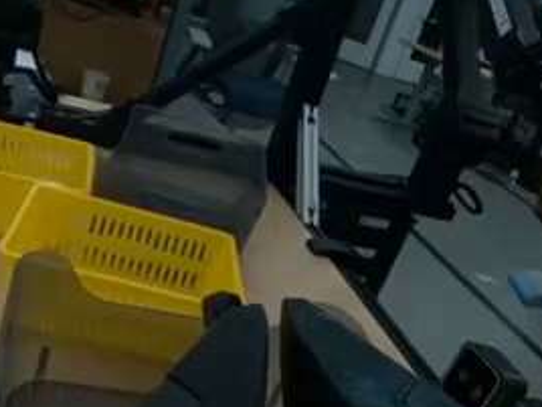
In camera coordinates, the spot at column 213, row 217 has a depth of 65.1 cm.
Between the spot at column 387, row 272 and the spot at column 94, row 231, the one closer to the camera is the spot at column 94, row 231.
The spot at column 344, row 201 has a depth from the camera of 86.8 cm.
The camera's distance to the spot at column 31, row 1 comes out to 64.6 cm.
